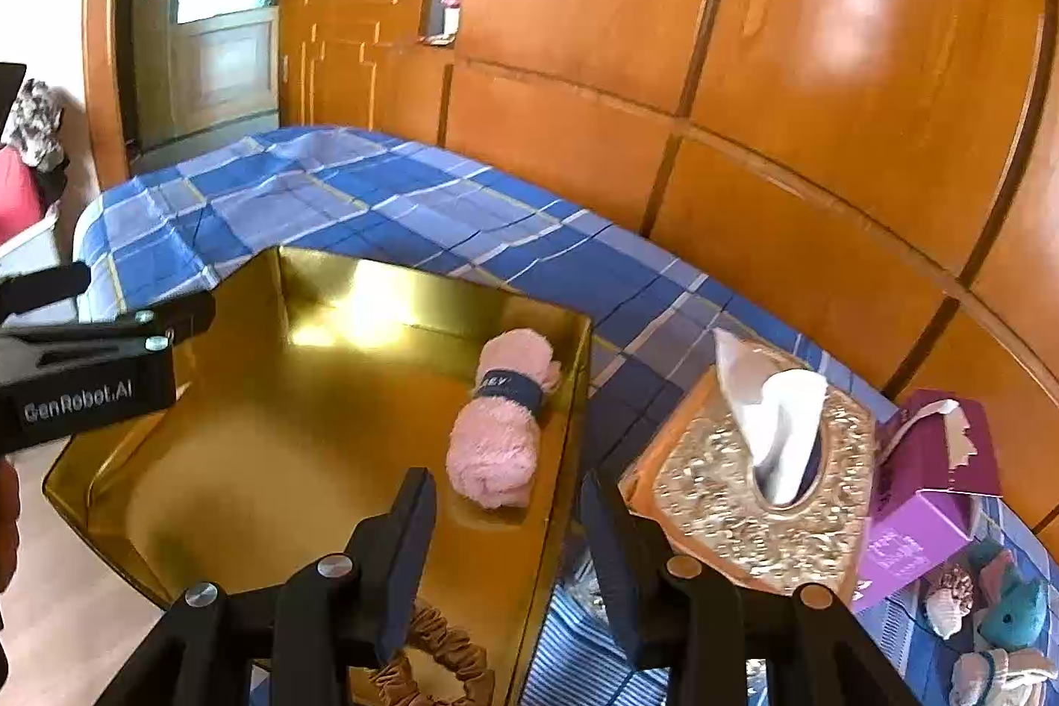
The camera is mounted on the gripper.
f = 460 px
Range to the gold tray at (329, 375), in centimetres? It's 32 cm away.
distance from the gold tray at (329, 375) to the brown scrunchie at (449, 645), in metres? Estimated: 0.21 m.
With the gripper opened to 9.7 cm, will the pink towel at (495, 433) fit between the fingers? yes
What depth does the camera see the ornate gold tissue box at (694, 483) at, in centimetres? Roughly 17 cm from the viewpoint.
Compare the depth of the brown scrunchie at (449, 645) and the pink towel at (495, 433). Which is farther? I'd go with the pink towel.
